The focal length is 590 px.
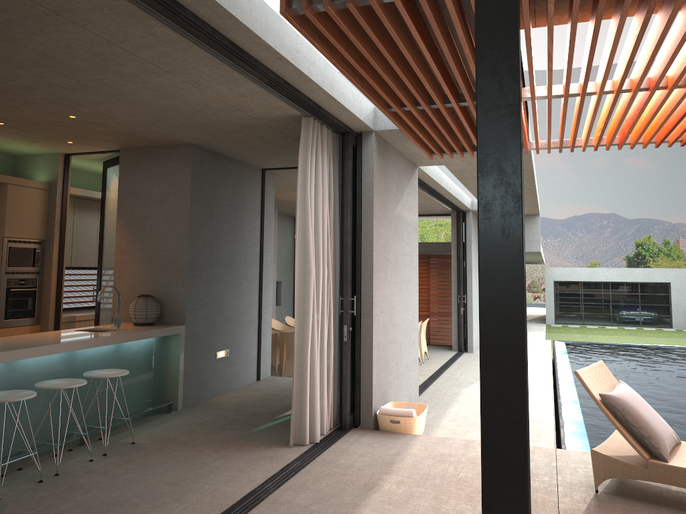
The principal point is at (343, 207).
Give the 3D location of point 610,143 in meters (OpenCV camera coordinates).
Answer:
(2.56, -0.61, 5.67)

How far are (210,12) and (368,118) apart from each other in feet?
8.98

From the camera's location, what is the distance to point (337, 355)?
5907 millimetres

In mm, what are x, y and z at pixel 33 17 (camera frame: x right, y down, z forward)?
(-1782, -1092, 3406)

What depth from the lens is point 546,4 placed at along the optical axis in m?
2.90

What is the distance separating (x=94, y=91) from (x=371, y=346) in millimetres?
3421

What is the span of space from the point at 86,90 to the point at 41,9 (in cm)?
156

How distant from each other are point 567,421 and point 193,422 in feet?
15.0

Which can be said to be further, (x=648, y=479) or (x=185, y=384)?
(x=185, y=384)

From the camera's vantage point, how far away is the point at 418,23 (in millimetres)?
3108

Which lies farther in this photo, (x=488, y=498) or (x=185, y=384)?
(x=185, y=384)

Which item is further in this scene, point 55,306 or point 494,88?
point 55,306

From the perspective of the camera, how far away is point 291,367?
30.4 feet

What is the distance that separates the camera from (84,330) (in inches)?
237

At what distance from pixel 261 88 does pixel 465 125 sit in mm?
1740

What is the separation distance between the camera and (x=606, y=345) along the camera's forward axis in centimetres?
1527

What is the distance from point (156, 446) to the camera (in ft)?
16.7

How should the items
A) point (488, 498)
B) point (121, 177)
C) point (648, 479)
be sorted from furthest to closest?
point (121, 177), point (648, 479), point (488, 498)

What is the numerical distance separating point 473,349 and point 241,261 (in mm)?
7693

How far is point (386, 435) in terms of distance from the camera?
5.57 meters

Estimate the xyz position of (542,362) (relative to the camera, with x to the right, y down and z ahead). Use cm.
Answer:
(411, 319, 1218)

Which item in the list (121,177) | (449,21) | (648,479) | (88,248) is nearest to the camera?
(449,21)

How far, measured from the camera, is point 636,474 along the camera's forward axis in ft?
13.2
